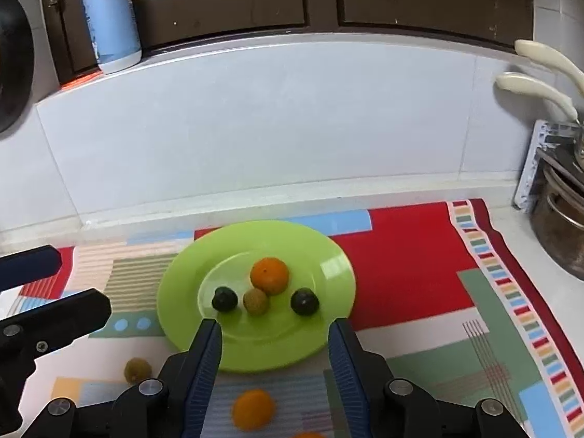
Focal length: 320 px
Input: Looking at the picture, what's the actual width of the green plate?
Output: 21.6 cm.
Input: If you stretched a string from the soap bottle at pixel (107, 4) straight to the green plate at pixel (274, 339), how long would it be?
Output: 41.6 cm.
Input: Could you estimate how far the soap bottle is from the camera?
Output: 25.3 cm.
